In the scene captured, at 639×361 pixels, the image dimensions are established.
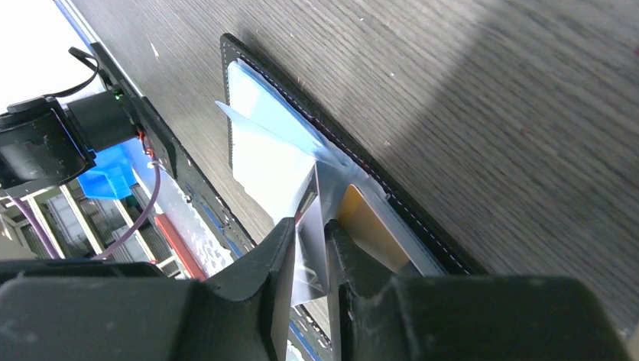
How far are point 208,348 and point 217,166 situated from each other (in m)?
0.245

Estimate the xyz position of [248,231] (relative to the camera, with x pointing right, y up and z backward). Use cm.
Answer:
(-6.3, -4.6, -29.4)

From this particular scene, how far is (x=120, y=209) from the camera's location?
12.393ft

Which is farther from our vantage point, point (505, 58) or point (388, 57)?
point (388, 57)

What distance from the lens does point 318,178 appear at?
0.429 ft

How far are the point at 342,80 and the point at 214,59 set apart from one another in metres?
0.100

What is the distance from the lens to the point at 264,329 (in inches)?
2.49

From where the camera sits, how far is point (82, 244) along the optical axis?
3.579 meters

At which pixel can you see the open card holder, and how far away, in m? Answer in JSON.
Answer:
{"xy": [365, 164], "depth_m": 0.120}

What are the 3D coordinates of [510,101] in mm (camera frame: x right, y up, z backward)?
(43, 18, -75)

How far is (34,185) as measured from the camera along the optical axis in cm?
33.3

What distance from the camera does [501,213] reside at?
90 mm

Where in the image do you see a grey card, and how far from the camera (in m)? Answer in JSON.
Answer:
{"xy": [315, 240], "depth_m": 0.139}

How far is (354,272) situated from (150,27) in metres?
0.241

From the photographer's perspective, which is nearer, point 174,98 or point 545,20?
point 545,20

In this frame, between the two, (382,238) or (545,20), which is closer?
(545,20)

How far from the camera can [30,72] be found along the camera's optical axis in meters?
0.577

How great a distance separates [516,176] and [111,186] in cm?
87.7

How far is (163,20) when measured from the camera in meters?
0.210
